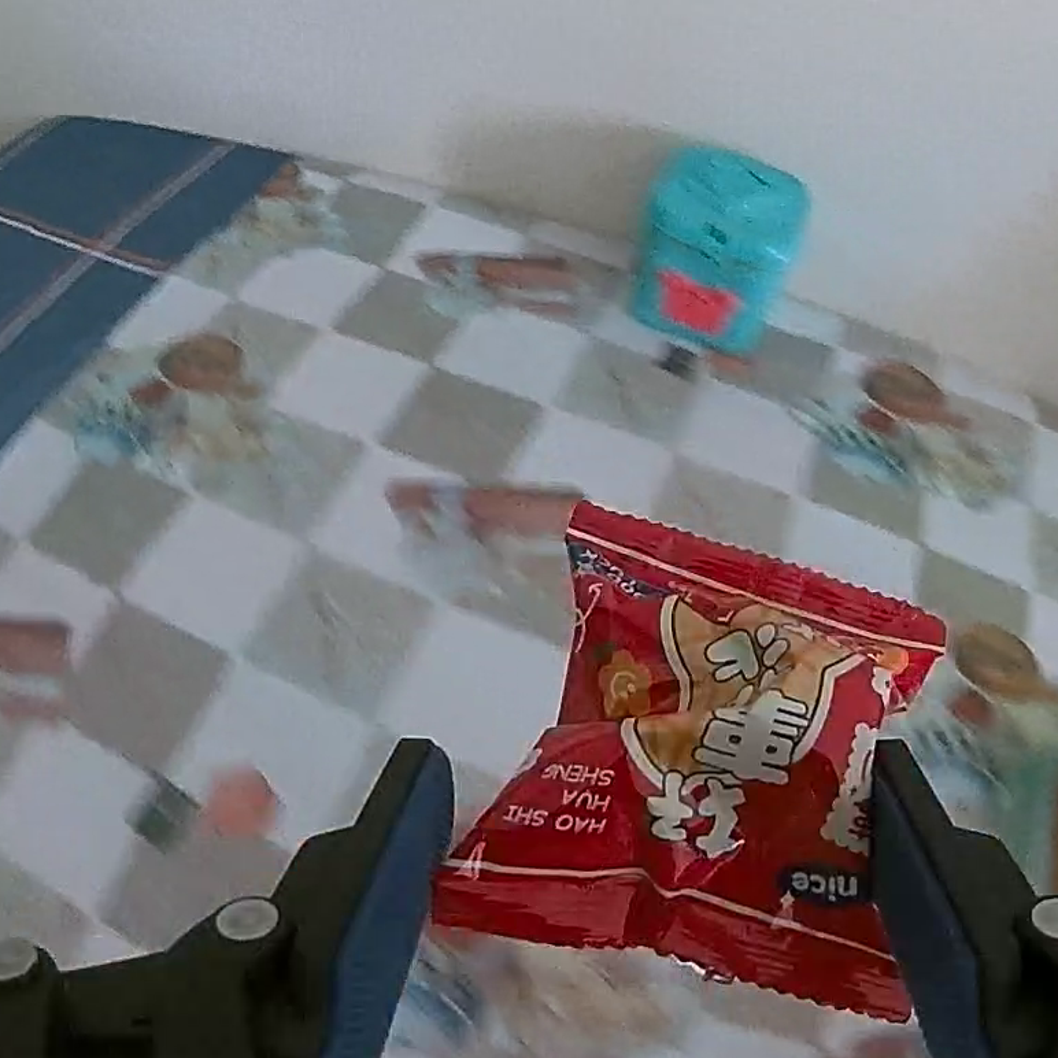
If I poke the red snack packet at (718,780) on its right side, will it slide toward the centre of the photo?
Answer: Yes.
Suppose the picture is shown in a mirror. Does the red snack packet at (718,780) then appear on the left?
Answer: Yes.
